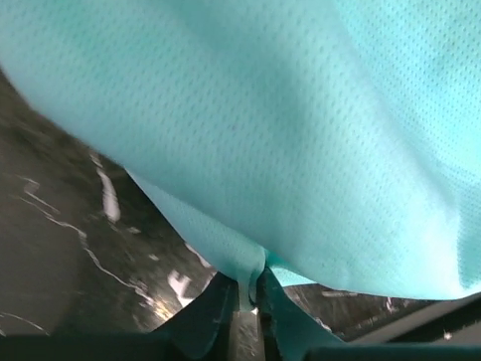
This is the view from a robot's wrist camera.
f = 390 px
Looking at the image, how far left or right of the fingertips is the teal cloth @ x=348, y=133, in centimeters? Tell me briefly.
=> The lateral offset of the teal cloth @ x=348, y=133 from the gripper fingertips is 2.4 centimeters right.
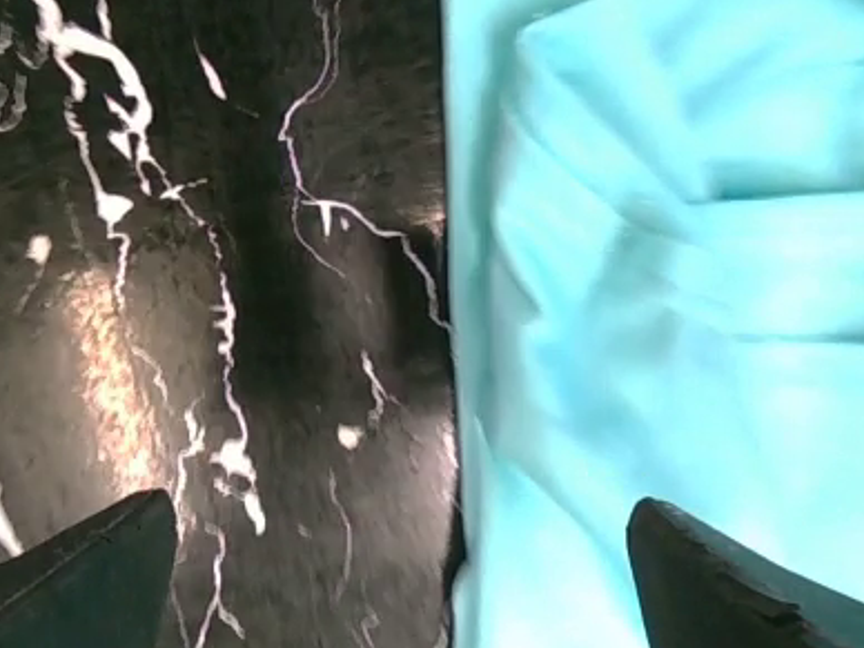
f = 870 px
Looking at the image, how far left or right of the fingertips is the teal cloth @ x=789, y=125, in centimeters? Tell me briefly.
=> The lateral offset of the teal cloth @ x=789, y=125 from the gripper fingertips is 9.4 centimeters right.
